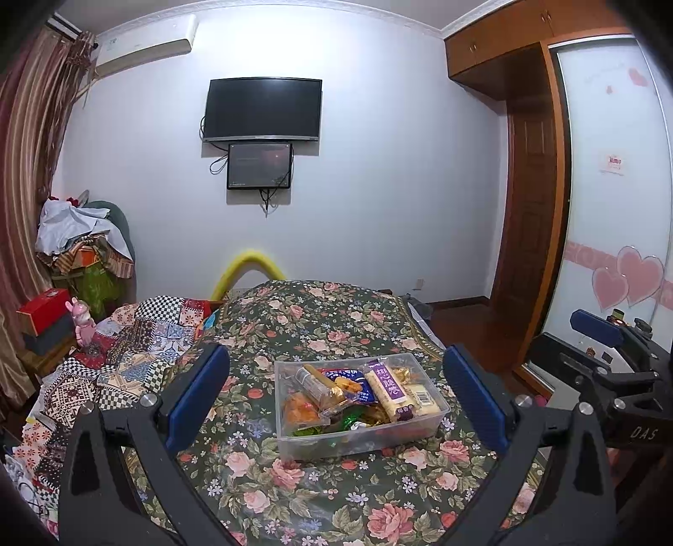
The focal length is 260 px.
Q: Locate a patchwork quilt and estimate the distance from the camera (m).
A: <138, 357>, 0.65 m
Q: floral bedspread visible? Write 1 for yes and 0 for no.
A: 1
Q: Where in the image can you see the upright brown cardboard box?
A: I can't find the upright brown cardboard box in this picture.
